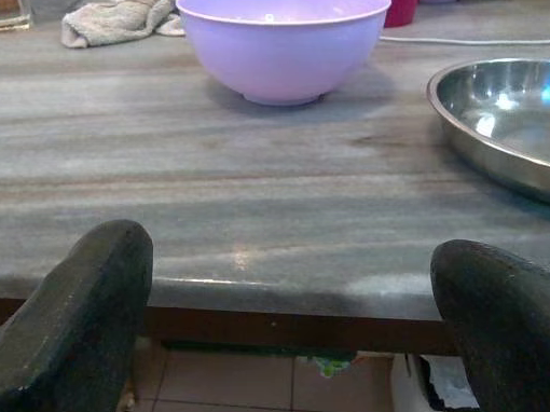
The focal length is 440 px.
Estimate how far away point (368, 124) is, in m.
0.27
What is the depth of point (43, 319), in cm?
6.2
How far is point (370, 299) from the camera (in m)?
0.17
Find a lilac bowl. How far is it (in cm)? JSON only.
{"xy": [283, 36], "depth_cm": 23.7}
